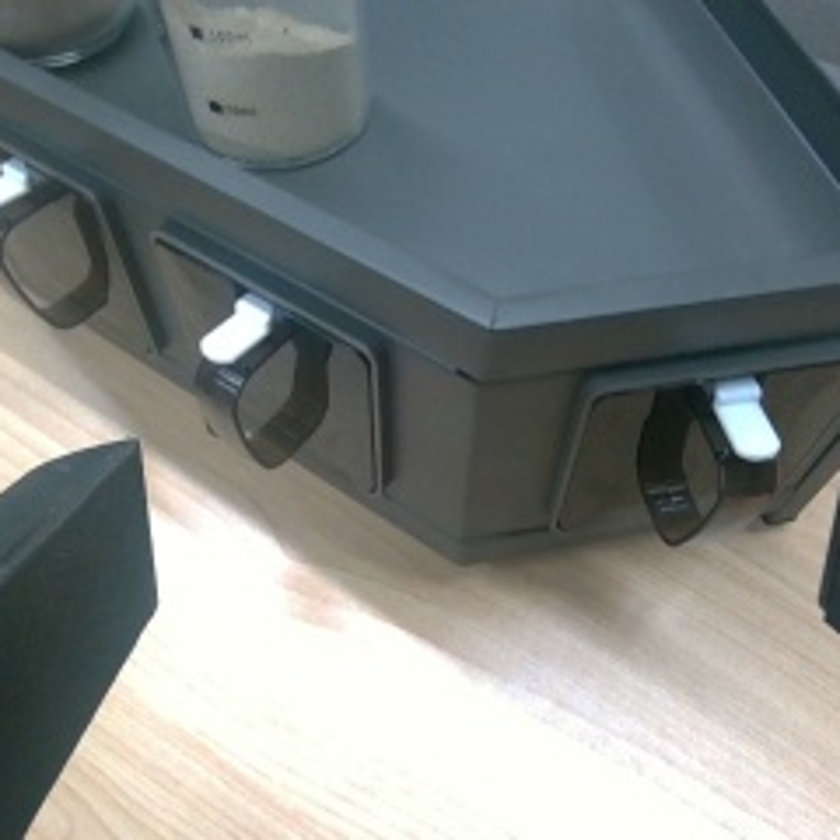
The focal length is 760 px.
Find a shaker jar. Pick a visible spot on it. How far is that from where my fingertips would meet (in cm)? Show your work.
Where the fingertips would meet: at (482, 465), depth ~ 11.2 cm
Shaker jar: at (267, 54), depth ~ 19.5 cm
Forward = object depth - fingertip depth = 19.5 - 11.2 = 8.3 cm
Right of the fingertips ~ -4.8 cm
Down from the fingertips ~ -10.1 cm
Total distance = sqrt(forward**2 + right**2 + down**2) = sqrt(8.3**2 + (-4.8)**2 + (-10.1)**2) = 13.9 cm
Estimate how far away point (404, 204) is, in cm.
21.6
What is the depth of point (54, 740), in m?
0.074
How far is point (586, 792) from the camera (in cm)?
24.6
